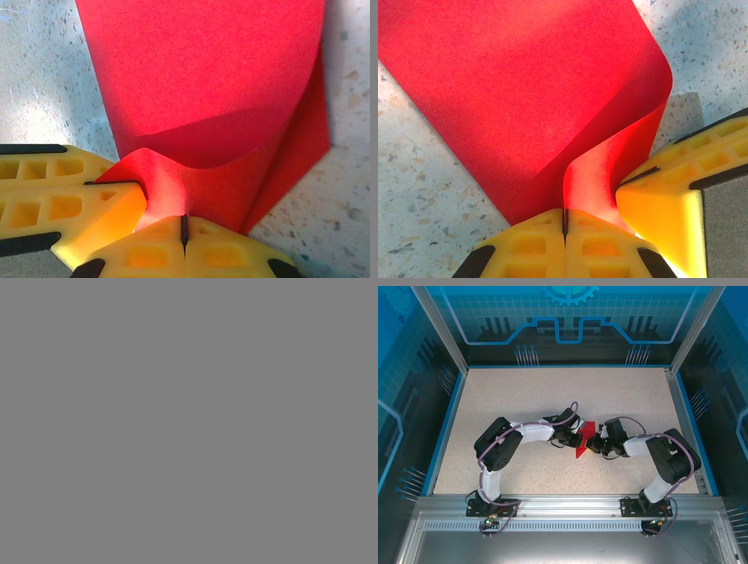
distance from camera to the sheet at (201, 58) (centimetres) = 7
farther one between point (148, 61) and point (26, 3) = point (26, 3)
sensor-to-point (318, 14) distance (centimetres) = 5
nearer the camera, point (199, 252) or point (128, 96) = point (199, 252)
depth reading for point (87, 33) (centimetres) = 11
